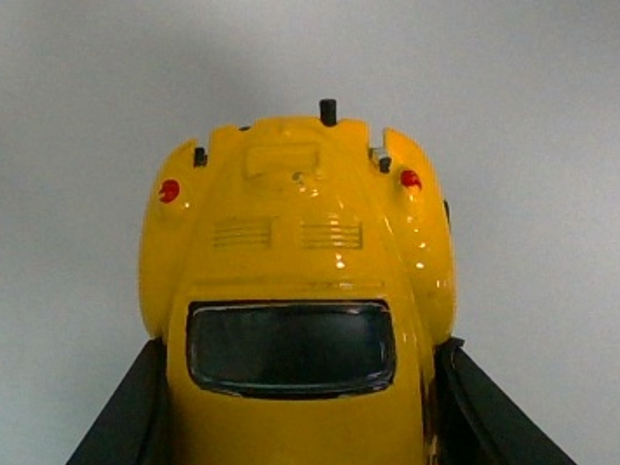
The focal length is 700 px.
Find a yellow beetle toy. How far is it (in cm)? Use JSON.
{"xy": [295, 387], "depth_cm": 8.0}
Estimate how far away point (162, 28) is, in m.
0.190
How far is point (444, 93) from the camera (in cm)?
17.6
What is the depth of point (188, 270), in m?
0.086
